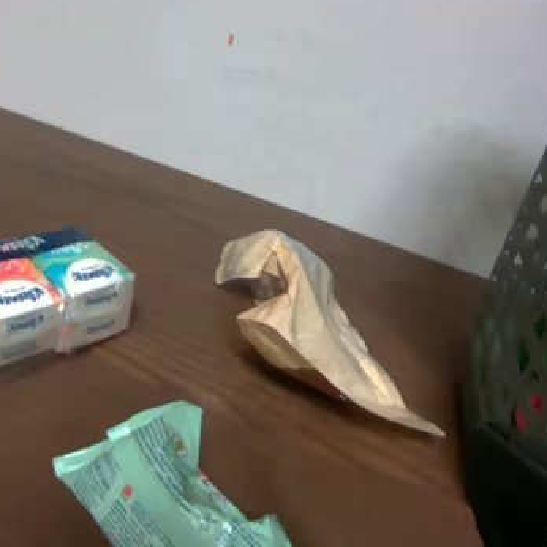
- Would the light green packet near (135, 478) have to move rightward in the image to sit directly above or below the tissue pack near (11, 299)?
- no
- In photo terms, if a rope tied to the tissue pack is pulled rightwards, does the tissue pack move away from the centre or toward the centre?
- toward the centre
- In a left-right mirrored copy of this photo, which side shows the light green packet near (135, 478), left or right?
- right
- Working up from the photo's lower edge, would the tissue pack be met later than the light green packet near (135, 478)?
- yes
